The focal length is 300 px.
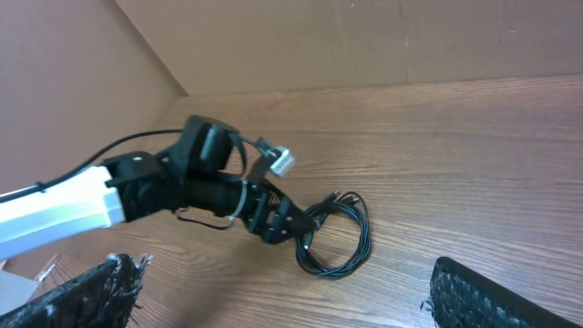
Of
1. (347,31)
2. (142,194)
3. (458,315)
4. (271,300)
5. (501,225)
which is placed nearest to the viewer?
(458,315)

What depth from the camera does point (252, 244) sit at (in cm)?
63.6

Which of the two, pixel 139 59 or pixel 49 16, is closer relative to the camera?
pixel 49 16

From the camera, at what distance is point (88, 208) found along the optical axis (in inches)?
12.61

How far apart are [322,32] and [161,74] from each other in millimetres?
689

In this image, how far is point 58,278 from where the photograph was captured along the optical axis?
2.684 ft

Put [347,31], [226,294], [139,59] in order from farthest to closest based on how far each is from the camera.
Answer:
1. [139,59]
2. [347,31]
3. [226,294]

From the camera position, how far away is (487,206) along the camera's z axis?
0.498 meters

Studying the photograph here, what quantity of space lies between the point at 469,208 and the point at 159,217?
0.730 m

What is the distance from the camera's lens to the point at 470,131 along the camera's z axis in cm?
59.5

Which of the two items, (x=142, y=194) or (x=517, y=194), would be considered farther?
(x=517, y=194)

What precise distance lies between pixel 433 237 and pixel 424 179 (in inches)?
4.72

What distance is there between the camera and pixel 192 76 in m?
1.050

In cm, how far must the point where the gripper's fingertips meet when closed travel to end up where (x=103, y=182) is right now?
31.8

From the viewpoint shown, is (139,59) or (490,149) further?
(139,59)

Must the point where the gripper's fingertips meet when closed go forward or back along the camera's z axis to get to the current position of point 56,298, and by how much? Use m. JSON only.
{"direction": "back", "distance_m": 0.031}

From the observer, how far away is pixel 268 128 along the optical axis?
850mm

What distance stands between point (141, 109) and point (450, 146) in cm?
99.4

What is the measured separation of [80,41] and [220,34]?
429mm

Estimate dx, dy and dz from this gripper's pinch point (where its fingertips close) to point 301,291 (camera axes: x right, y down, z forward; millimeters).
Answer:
(22, 199, 442)

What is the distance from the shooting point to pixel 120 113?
100.4 cm

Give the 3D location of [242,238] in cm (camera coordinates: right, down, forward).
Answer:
(-10.3, 16.8, 65.6)

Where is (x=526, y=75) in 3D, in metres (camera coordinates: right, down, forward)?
(0.501, -0.185, 0.619)

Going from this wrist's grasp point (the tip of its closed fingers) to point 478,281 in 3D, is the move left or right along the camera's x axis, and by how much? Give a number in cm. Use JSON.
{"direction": "right", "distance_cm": 4.8}

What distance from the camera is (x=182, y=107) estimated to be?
1117mm

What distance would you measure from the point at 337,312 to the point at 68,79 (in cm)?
95.6

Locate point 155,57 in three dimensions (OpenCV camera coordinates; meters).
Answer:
(-0.485, -0.380, 1.066)
